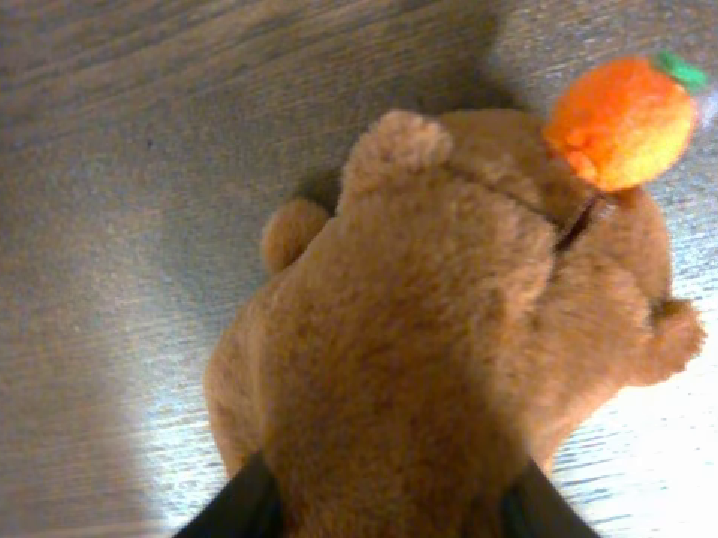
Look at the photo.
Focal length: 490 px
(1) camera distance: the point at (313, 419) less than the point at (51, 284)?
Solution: Yep
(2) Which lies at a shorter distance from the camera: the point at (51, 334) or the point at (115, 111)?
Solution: The point at (115, 111)
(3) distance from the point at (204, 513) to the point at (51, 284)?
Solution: Roughly 12.4cm
